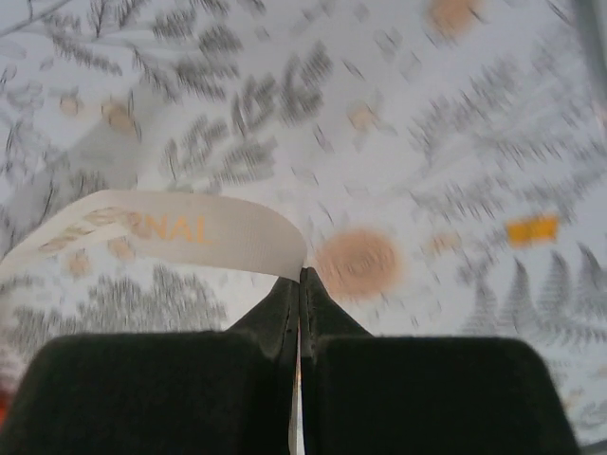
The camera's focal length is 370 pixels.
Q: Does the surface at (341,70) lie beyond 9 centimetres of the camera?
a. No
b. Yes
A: b
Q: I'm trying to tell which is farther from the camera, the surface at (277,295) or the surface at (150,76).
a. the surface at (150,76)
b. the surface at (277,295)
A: a
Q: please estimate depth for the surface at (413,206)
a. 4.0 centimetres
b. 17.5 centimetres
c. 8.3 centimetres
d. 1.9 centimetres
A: b
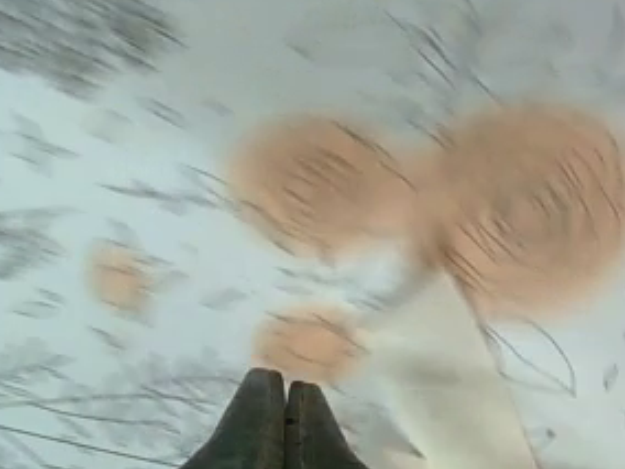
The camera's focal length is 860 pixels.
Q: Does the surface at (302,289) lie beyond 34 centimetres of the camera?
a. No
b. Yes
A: a
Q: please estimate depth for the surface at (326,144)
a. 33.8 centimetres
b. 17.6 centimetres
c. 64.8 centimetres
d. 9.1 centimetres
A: b
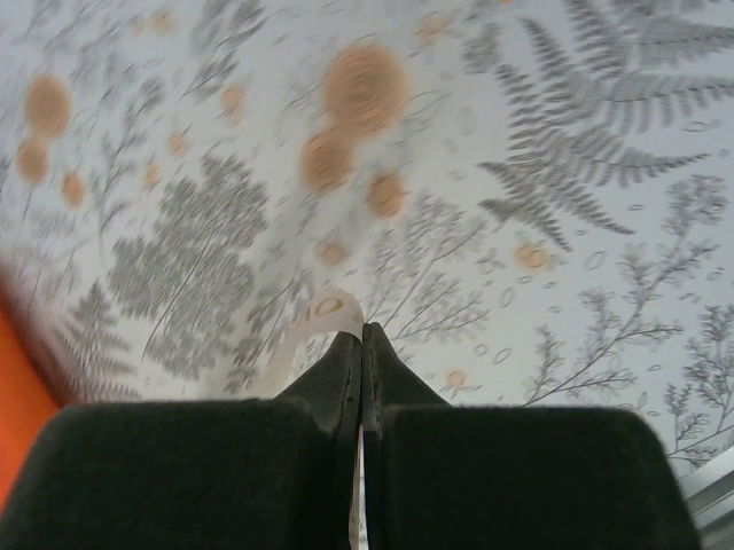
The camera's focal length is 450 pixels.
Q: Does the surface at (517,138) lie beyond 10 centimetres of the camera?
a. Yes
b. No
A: a
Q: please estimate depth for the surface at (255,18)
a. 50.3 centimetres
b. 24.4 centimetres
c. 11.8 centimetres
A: b
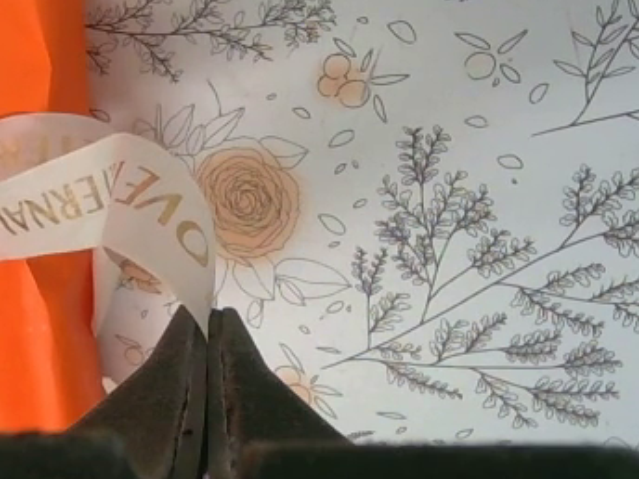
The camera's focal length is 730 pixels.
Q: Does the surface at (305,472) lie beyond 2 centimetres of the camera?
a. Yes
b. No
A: a
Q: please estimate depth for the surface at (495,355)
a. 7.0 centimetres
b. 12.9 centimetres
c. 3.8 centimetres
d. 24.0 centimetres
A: d
